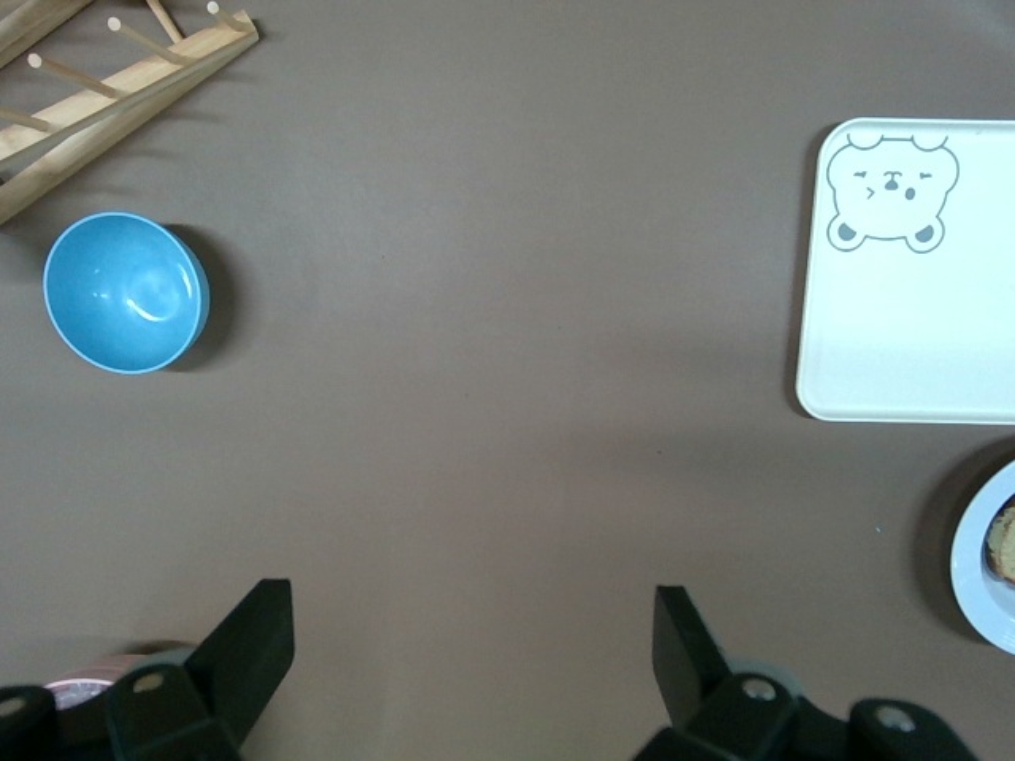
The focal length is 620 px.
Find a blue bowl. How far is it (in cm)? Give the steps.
Location: (126, 294)
Endpoints: (77, 354), (170, 231)
Size in pixels = sqrt((170 - 77)^2 + (354 - 231)^2) = 154 px
Actual size ≈ 13.5 cm
Distance from the camera = focal length * actual size / size in pixels = 620 * 13.5 / 154 = 54.4 cm
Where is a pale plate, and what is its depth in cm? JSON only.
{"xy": [979, 577], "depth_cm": 57.2}
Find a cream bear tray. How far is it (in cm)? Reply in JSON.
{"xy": [906, 316], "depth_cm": 55.9}
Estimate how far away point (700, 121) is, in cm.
53.7
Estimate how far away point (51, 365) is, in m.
0.579
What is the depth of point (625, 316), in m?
0.565
